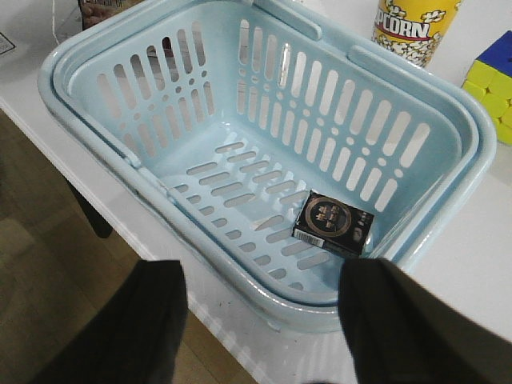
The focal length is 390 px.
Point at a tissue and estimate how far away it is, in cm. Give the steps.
Location: (334, 223)
Edges: (300, 213), (368, 238)
Size in the image = √((368 − 300)² + (238 − 213)²) = 72 px
Physical size ≈ 7.3 cm
Depth = focal length × physical size / size in the image = 390 × 7.3 / 72 = 39.5 cm
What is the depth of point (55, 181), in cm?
141.6
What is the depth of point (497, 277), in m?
0.415
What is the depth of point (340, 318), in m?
0.112
